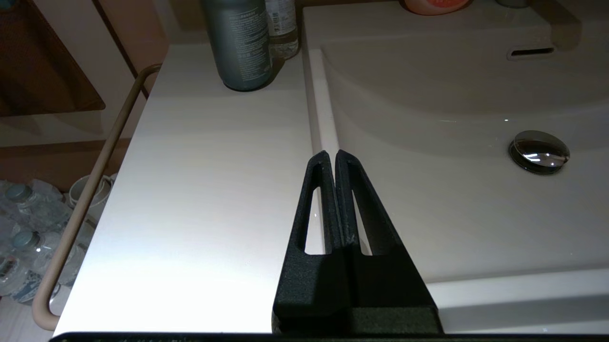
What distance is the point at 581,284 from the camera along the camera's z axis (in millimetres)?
198

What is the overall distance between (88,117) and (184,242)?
0.533 meters

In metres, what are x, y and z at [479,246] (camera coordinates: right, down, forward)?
(0.187, 0.074, 0.327)

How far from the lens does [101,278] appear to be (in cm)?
27.4

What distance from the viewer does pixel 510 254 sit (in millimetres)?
319

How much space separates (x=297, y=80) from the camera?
0.448 meters

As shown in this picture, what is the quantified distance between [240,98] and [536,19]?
424 mm

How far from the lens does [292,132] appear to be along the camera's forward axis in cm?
38.2

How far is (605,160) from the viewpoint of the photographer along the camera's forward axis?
38.3 centimetres

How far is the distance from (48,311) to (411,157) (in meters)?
0.430

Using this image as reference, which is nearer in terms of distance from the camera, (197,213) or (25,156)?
(197,213)

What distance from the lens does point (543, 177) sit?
15.03 inches

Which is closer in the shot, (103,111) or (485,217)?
(485,217)

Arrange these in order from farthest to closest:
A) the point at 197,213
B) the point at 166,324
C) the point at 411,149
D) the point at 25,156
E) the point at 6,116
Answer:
the point at 25,156 → the point at 6,116 → the point at 411,149 → the point at 197,213 → the point at 166,324

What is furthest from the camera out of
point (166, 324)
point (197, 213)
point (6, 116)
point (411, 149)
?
point (6, 116)

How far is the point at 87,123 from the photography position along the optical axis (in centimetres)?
66.3

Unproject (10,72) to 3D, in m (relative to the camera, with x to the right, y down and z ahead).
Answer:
(-0.495, -0.176, 0.511)

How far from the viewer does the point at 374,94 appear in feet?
1.479

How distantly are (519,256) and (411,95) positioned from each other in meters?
0.254

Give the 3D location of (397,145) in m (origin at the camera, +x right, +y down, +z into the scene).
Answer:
(0.126, -0.044, 0.423)

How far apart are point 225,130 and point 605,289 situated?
0.372 meters

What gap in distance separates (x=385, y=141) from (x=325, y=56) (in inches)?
5.53

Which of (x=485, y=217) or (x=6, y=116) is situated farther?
(x=6, y=116)
